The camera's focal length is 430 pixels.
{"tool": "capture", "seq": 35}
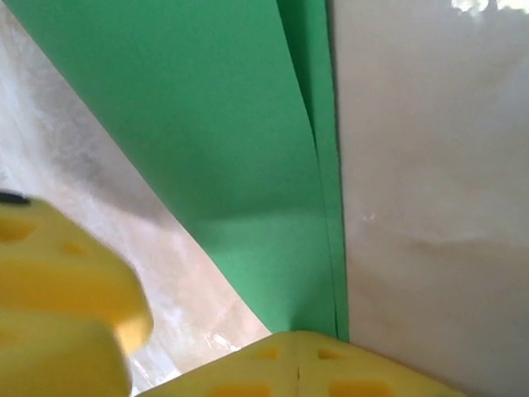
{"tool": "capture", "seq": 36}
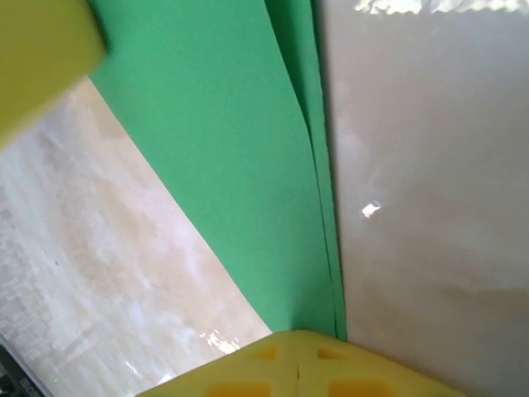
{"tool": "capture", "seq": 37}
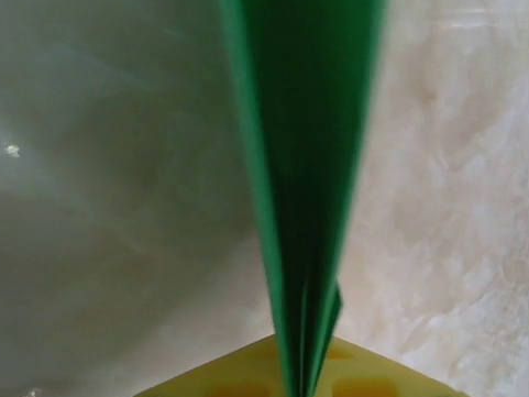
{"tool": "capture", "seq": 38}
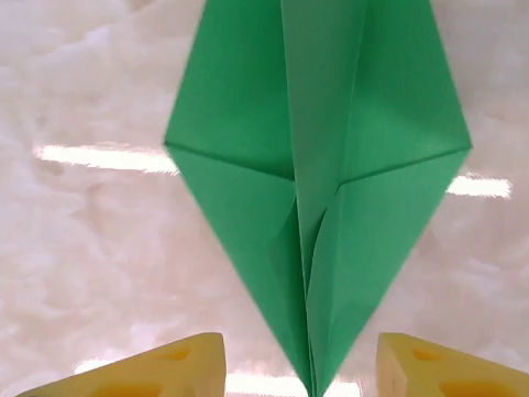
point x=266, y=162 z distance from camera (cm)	16.8
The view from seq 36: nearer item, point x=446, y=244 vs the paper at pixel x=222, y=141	point x=446, y=244
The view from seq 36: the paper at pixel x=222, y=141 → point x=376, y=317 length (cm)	4.2
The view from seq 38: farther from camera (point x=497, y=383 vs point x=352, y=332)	point x=352, y=332
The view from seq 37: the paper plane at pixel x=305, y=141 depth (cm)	12.2
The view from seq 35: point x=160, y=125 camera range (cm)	9.6
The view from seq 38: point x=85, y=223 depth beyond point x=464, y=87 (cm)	2.7
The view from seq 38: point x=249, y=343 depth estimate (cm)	18.9
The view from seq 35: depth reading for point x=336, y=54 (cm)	5.9
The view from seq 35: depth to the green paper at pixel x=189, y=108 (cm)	8.6
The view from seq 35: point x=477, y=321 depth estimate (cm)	5.9
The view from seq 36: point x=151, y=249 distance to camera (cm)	12.7
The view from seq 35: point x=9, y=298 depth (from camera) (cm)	7.0
